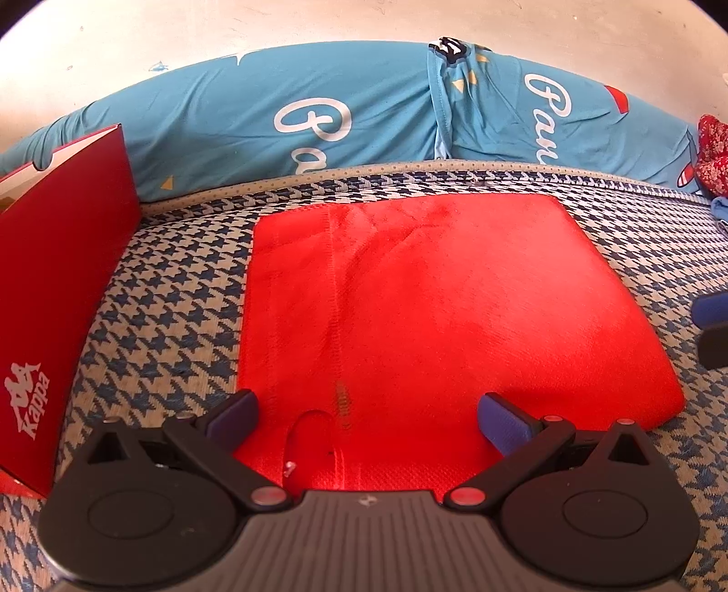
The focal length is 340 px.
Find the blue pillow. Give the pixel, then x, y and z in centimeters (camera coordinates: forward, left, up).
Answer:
(282, 123), at (32.2, 9.2, 21.2)

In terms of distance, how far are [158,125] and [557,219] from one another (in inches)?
16.26

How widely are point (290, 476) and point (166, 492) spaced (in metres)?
0.075

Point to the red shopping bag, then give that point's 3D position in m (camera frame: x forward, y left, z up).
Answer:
(437, 310), at (0.172, -0.037, 0.003)

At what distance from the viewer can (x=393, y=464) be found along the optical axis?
0.124 metres

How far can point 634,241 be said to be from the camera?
0.883 feet

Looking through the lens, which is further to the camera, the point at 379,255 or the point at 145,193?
the point at 145,193

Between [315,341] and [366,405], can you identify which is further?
[315,341]

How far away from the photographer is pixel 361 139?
34.3 centimetres

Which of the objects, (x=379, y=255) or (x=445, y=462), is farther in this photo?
(x=379, y=255)

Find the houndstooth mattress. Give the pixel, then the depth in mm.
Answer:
(173, 328), 197 mm

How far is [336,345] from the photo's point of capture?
16.1 centimetres

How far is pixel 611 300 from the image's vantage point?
6.38 inches

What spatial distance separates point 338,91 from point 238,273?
24.1cm

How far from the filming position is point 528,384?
142 mm

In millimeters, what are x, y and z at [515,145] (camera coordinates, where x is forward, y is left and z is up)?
(364, -193, 219)

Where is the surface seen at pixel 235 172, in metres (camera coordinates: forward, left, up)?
(0.332, 0.146, 0.159)

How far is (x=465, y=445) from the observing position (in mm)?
128

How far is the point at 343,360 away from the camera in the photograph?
0.157 meters

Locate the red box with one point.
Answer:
(59, 292)

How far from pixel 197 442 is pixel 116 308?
197 millimetres
